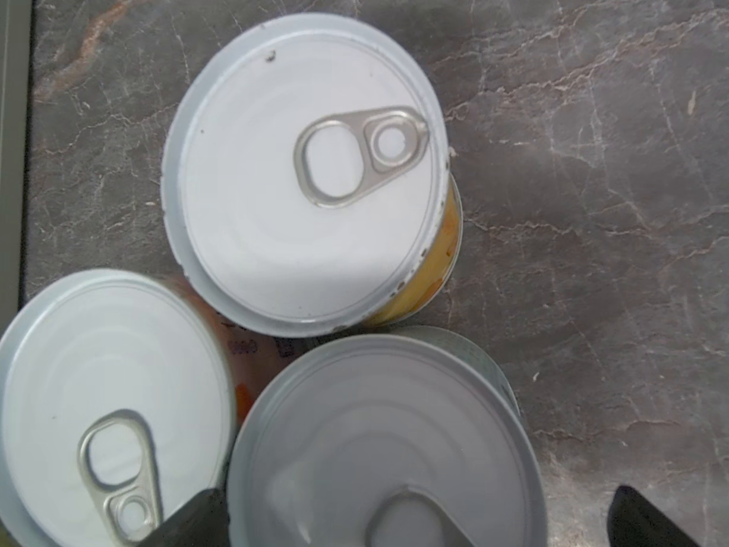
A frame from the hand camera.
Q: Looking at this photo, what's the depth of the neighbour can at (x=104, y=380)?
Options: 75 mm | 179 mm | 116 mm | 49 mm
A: 116 mm
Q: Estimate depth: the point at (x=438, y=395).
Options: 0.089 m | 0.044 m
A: 0.089 m
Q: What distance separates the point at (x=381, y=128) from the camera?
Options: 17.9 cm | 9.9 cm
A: 9.9 cm
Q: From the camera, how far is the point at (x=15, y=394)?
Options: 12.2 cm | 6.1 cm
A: 12.2 cm
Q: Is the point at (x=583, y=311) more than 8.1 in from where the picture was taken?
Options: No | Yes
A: No
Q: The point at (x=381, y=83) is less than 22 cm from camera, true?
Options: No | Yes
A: Yes
